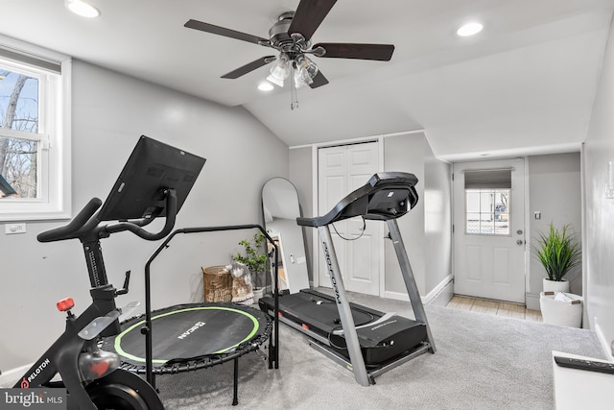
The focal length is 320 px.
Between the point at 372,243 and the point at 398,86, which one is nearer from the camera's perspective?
the point at 398,86

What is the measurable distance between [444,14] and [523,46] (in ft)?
3.31

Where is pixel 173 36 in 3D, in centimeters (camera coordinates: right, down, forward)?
(-97, -121, 233)

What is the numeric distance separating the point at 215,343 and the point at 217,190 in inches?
83.2

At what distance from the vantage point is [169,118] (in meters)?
3.45

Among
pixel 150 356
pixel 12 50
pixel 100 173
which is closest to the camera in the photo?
pixel 150 356

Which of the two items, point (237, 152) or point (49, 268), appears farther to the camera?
point (237, 152)

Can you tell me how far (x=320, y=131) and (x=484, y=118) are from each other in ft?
6.53

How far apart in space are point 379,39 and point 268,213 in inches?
106

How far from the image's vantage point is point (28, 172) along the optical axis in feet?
8.48

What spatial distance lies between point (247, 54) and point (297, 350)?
2.48 metres

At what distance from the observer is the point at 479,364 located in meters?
2.45

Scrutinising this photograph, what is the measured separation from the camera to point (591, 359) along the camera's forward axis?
5.01 feet

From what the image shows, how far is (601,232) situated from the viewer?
262cm

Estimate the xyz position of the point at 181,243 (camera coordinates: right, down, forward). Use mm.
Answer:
(-1380, 423, 3557)

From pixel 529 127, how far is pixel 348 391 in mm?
3360

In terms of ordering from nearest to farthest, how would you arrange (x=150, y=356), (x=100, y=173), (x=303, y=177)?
(x=150, y=356) < (x=100, y=173) < (x=303, y=177)

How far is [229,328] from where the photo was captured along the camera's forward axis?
2.46 metres

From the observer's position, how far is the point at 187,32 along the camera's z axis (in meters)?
2.28

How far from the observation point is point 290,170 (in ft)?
16.8

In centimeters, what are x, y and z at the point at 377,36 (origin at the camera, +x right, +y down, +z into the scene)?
(51, -123, 235)

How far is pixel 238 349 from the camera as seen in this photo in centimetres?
209

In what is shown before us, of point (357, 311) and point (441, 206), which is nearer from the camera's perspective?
point (357, 311)
